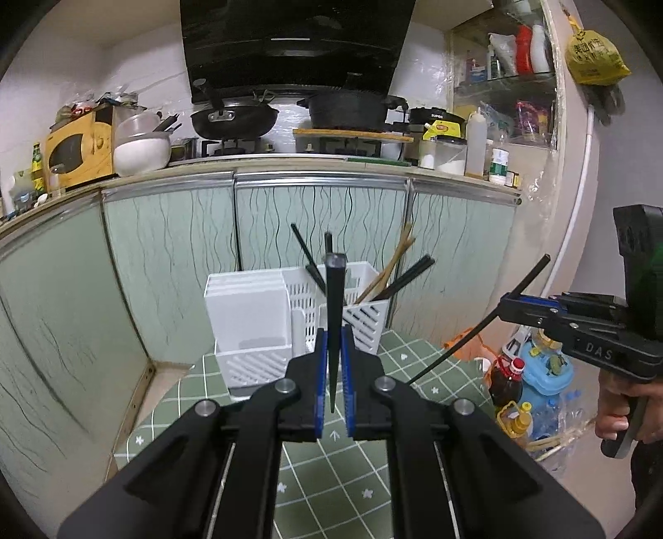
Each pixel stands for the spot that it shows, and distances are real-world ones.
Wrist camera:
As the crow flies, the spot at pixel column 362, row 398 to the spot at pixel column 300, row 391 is 21 mm.
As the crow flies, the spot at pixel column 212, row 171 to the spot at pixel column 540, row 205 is 940 mm.
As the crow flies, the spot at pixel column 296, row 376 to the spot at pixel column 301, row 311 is 223 mm.
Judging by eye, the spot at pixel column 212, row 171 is 544 mm from the camera.
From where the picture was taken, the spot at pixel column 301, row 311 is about 309 mm away.
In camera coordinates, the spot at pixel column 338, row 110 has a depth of 716 mm.
